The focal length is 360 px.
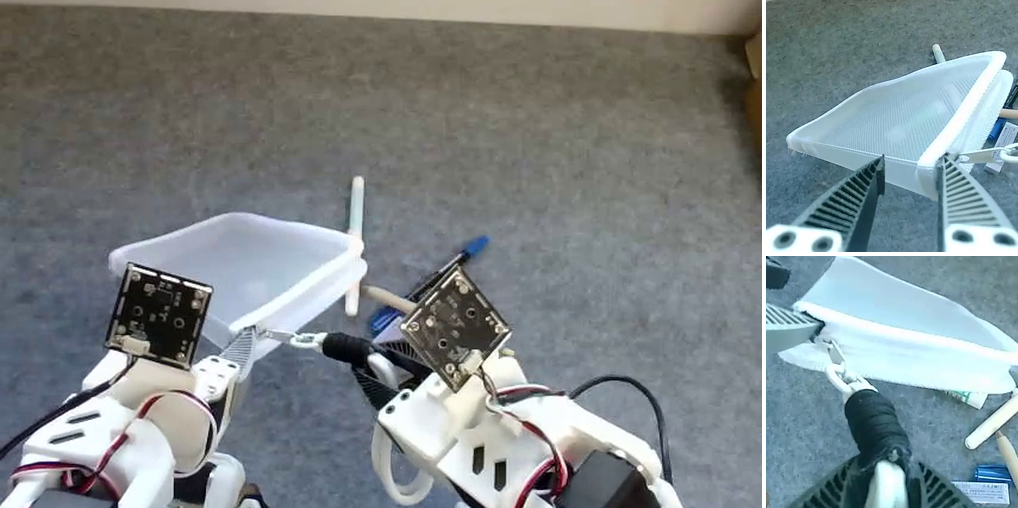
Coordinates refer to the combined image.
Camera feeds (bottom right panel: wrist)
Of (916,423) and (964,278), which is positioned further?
(964,278)

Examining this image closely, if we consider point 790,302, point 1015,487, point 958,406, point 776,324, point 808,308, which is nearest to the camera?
point 776,324

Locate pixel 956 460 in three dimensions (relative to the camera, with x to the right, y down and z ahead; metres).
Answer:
(0.053, 0.064, 0.292)

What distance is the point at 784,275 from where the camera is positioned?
0.606 ft

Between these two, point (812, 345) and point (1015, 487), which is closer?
point (812, 345)

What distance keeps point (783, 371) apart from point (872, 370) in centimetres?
16.8

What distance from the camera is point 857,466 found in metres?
0.118

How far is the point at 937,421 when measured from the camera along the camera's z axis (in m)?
0.311

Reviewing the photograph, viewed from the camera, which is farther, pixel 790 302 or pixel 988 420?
pixel 790 302

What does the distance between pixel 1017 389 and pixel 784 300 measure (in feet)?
0.808

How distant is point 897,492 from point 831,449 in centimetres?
19.8

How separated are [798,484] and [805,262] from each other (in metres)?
0.244

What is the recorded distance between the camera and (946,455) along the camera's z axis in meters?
0.295

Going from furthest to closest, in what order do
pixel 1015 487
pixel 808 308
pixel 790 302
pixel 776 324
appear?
1. pixel 790 302
2. pixel 1015 487
3. pixel 808 308
4. pixel 776 324

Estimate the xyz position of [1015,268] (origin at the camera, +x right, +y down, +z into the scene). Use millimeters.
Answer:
(135, -124, 399)

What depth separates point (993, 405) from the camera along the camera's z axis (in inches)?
12.44

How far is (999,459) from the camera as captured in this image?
29.1cm

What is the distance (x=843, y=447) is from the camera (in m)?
0.302

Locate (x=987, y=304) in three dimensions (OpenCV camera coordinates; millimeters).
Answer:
(98, -80, 375)

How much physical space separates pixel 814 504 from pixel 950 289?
12.83 inches

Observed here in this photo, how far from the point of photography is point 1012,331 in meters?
0.357

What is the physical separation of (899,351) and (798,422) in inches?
6.12

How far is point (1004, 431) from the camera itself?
0.303 meters
